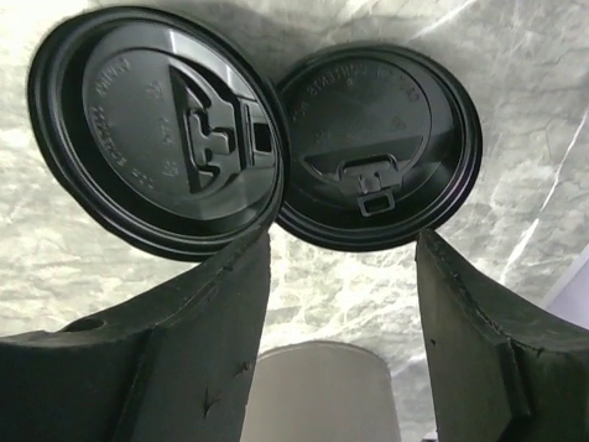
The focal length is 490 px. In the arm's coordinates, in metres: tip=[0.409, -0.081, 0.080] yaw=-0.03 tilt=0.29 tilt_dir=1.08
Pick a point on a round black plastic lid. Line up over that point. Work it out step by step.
Round black plastic lid: pixel (382, 123)
Spot straight below the gripper: (329, 140)
Offset right in the picture ≈ 0.022 m
Offset up in the picture ≈ 0.007 m
Picture right, in the arm's axes = (cos(yaw), sin(yaw)) = (cos(-0.03), sin(-0.03)) = (1.000, -0.030)
Picture up, in the arm's axes = (-sin(yaw), cos(yaw)) = (0.030, 1.000)
Move = offset right × picture right + offset up × picture up = 0.022 × (1.000, -0.030) + 0.007 × (0.030, 1.000) = (0.022, 0.006) m
Goal = tip + move = (0.409, -0.081) + (0.022, 0.006) = (0.431, -0.075) m
Length of the move = √(0.022² + 0.006²) = 0.023 m
Already lined up (within 0.02 m)? 0.023 ≥ 0.02, so no
